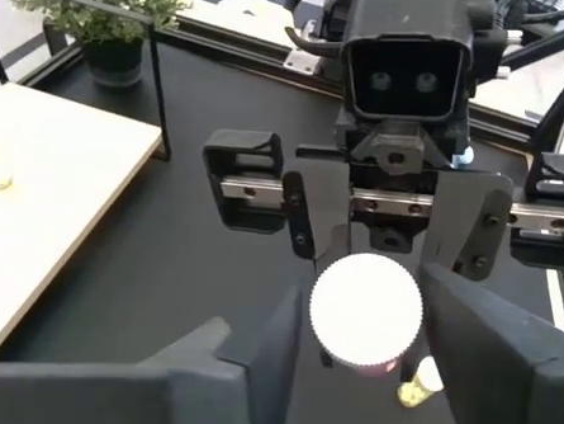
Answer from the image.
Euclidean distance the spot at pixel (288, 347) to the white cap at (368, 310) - 20 mm
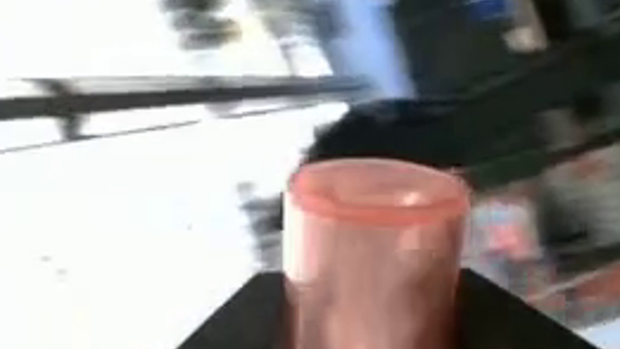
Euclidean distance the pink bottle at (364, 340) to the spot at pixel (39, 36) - 3465 mm
